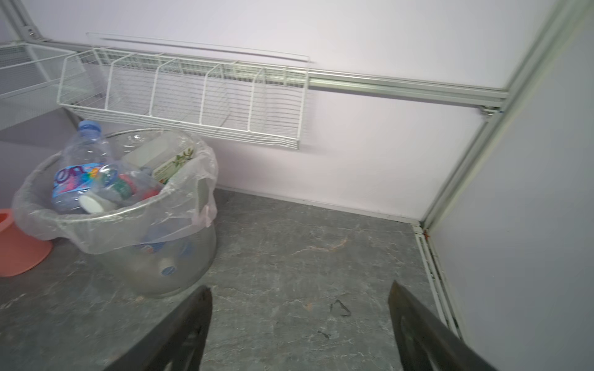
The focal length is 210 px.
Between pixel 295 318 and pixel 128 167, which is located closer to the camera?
pixel 128 167

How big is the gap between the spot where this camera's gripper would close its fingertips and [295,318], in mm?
439

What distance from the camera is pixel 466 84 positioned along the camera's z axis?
1.541ft

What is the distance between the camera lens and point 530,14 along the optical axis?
1.271 ft

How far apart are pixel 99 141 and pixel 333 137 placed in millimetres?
543

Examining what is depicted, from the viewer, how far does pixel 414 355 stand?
7.7cm

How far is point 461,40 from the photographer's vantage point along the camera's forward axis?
0.426 m

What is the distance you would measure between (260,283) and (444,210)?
22.99 inches

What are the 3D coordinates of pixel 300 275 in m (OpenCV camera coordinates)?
(0.001, 0.233, 0.537)

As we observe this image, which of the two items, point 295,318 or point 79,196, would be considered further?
point 295,318

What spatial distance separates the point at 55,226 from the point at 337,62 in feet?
1.837

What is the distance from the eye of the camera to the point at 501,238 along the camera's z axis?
0.456 meters

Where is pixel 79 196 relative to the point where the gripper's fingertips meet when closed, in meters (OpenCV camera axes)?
(-0.345, -0.024, 0.232)

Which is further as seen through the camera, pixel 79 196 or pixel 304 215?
pixel 304 215

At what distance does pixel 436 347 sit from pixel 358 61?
51.9 centimetres

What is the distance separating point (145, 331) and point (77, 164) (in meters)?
0.341

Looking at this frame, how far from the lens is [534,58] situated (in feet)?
1.332

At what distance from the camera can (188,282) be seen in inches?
19.13

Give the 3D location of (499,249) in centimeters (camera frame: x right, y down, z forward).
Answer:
(43.8, 14.8, 45.9)

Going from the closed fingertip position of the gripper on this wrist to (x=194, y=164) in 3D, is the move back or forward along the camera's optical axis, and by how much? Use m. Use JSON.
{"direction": "forward", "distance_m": 0.267}

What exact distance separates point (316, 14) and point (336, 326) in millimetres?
627

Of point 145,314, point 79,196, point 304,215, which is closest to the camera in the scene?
point 79,196

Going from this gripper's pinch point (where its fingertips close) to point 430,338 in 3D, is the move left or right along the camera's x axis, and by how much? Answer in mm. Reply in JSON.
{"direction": "right", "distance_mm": 41}

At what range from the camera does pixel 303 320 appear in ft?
1.509

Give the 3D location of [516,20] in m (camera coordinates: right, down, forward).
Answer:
(0.410, -0.281, 0.395)

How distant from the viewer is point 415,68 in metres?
0.468

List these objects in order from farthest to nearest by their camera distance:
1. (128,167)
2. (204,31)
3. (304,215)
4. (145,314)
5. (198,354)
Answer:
(304,215)
(204,31)
(145,314)
(128,167)
(198,354)
